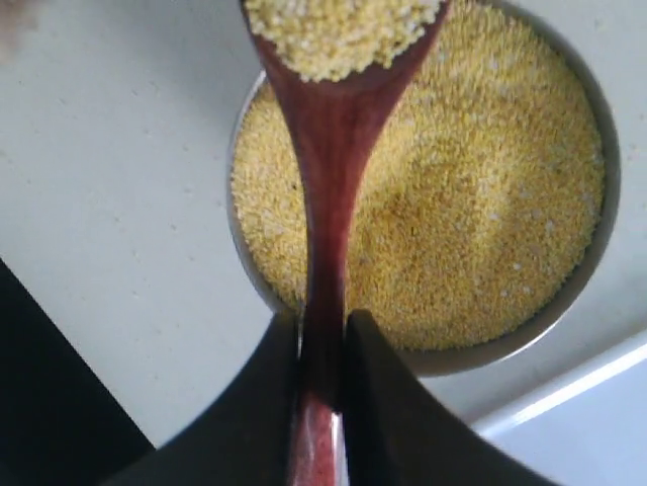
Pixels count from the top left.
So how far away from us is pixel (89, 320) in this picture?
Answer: 29.9 cm
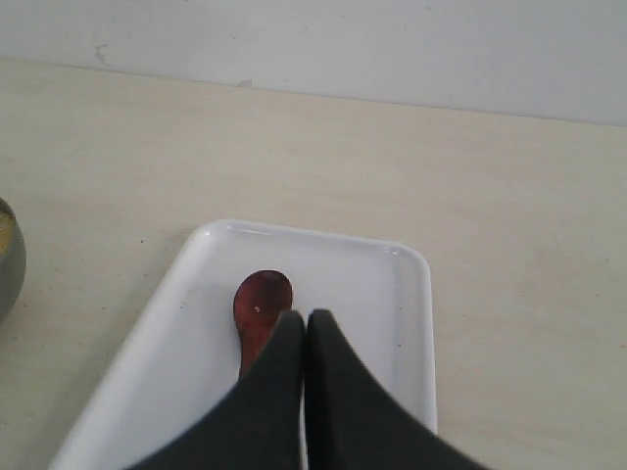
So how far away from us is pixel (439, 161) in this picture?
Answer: 54.4 cm
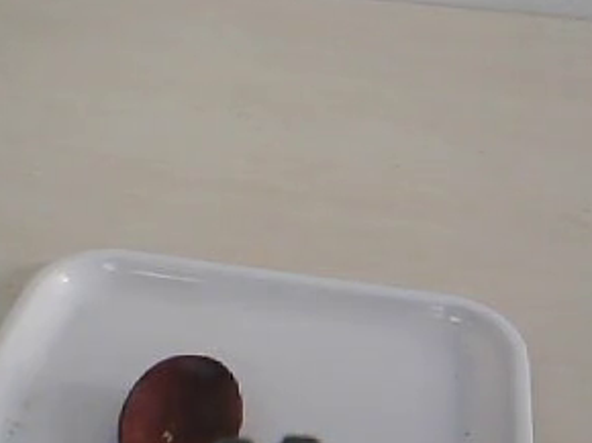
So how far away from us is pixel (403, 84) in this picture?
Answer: 57.8 cm
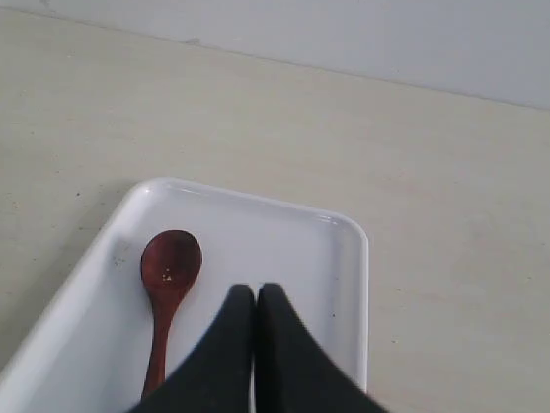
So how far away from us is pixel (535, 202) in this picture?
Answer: 48.3 cm
